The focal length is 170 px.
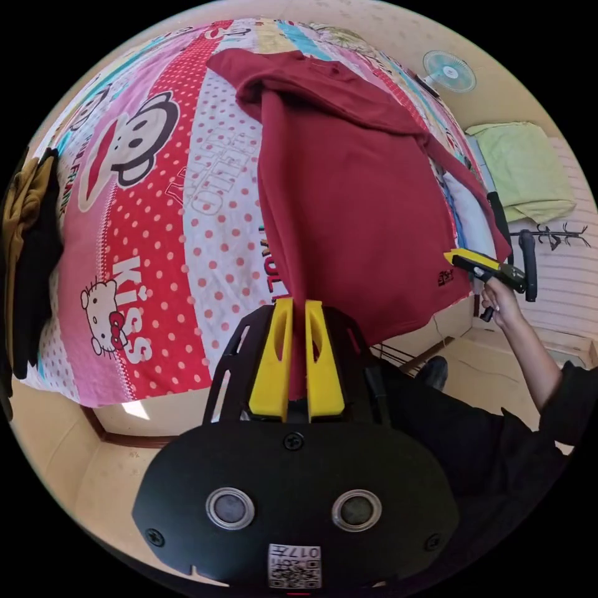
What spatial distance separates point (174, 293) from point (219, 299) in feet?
0.159

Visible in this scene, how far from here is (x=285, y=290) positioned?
18.9 centimetres

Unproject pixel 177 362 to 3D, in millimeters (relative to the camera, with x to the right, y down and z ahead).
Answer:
(-130, 60, 154)

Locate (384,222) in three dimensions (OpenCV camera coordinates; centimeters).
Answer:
(12.7, -12.4, 22.9)

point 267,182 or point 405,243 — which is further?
point 405,243

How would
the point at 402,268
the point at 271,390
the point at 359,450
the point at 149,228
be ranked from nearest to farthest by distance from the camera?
the point at 359,450, the point at 271,390, the point at 149,228, the point at 402,268

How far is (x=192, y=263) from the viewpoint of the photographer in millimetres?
156

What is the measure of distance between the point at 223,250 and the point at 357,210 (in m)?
0.178

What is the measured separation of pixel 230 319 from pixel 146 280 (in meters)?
0.102

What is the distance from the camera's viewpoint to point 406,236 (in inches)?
9.82

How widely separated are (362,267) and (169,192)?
10.07 inches

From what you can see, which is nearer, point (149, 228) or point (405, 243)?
point (149, 228)

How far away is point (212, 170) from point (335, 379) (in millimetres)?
240

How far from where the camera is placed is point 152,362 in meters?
0.143

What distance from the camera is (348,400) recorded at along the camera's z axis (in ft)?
0.211

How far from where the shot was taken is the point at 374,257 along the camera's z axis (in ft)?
0.737

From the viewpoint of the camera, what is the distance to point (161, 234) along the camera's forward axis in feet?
0.467

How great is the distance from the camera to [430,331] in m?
1.388

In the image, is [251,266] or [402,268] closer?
[251,266]

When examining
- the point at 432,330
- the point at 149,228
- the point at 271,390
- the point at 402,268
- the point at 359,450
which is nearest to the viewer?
the point at 359,450

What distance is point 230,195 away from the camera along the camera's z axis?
16.4 centimetres

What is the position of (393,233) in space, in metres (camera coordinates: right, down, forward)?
(0.146, -0.112, 0.237)

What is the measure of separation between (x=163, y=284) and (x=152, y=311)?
0.030m
